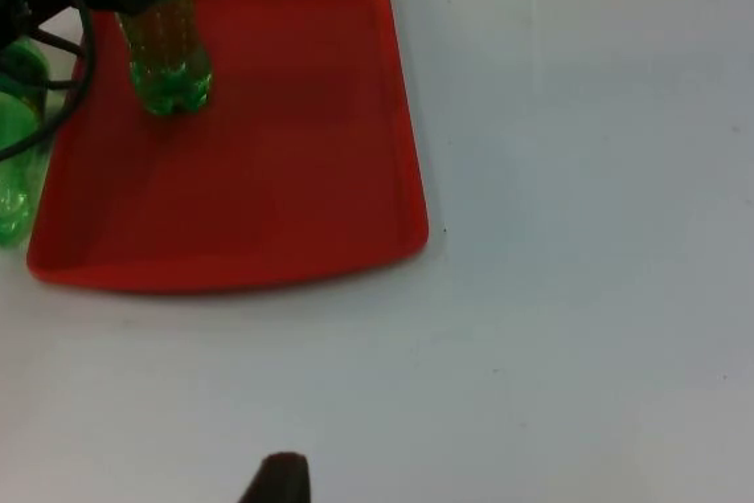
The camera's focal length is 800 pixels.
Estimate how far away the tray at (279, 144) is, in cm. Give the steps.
Physical size ≈ 25.9 cm
Opposite edges: (53, 150), (404, 91)
Size in the image = sqrt((404 - 53)^2 + (150 - 91)^2) = 356 px
Distance from the camera = focal length * physical size / size in the image = 800 * 25.9 / 356 = 58.2 cm
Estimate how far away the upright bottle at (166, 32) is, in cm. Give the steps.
Physical size ≈ 4.9 cm
Opposite edges: (128, 40), (196, 27)
Size in the image = sqrt((196 - 128)^2 + (40 - 27)^2) = 69 px
Distance from the camera = focal length * physical size / size in the image = 800 * 4.9 / 69 = 56.8 cm
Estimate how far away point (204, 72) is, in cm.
59.8
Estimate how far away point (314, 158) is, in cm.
57.5
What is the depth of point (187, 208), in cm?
54.7
